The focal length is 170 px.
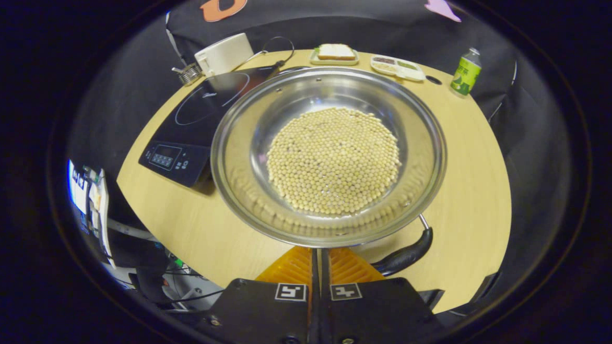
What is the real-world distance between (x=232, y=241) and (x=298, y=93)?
9.12 inches

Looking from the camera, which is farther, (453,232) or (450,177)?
(450,177)

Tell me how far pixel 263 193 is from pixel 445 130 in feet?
1.105

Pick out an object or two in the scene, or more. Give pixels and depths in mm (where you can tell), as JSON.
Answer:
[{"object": "table", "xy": [472, 201]}, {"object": "pot", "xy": [328, 156], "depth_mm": 175}]

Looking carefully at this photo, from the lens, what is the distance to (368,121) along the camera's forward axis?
181 mm

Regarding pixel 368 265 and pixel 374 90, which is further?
pixel 374 90

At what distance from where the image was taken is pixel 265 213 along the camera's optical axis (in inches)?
5.34

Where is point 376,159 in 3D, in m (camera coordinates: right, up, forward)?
(0.073, 0.014, 0.164)

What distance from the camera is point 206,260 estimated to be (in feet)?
0.585

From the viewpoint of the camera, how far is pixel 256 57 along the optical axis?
548 millimetres

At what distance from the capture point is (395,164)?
15.7cm

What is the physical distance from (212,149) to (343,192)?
0.137 meters

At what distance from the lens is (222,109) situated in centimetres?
25.8

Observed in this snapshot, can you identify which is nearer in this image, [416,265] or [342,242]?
[342,242]

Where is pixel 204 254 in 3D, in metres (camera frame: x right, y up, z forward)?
(-0.151, -0.135, 0.183)

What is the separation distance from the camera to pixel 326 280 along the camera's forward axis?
0.246 ft

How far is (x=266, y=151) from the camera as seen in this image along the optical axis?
187mm

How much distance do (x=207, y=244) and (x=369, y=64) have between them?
620mm
